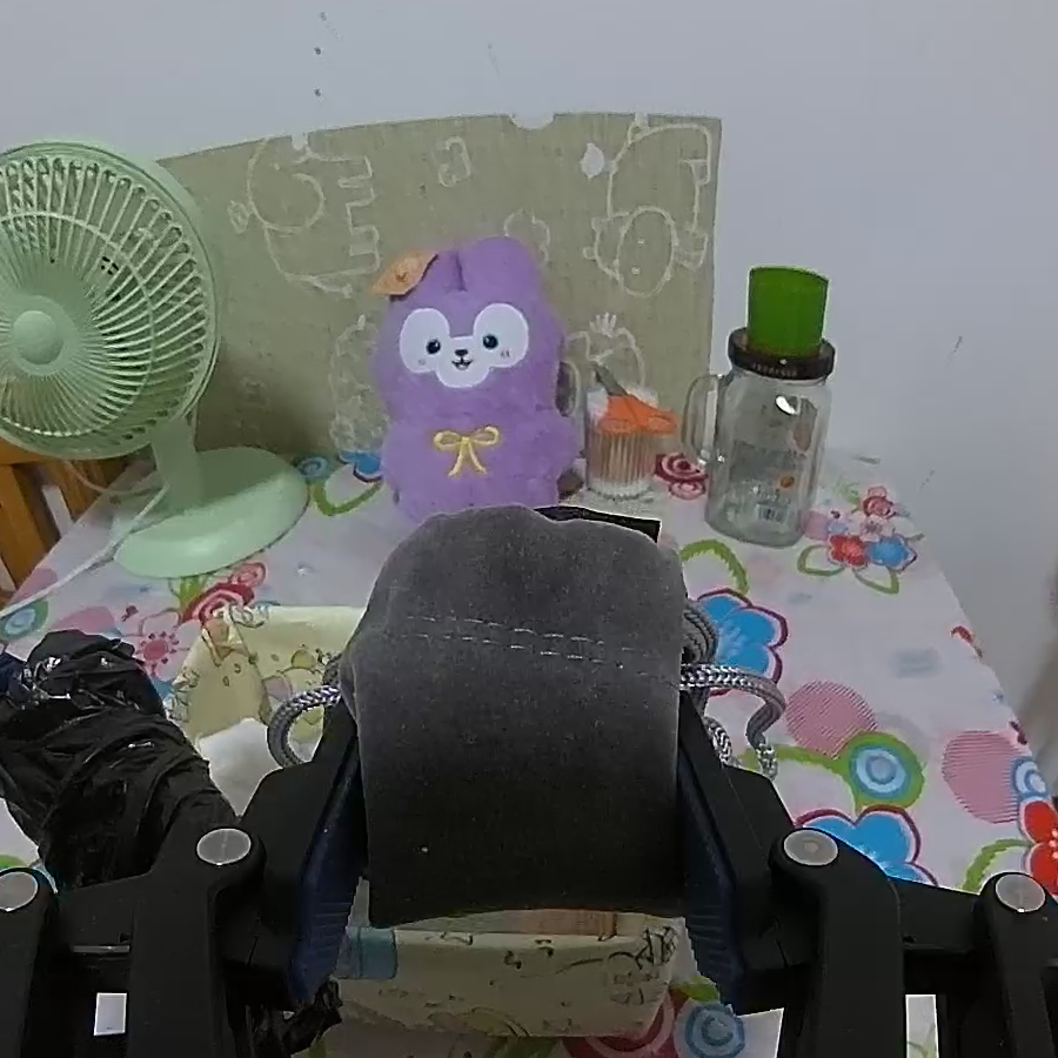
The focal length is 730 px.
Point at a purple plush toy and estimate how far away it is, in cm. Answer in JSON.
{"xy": [464, 365], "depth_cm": 48.1}
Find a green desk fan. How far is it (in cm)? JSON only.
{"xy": [66, 274], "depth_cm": 33.1}
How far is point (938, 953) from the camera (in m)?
0.060
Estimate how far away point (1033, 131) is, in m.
0.415
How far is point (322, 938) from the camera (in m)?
0.073
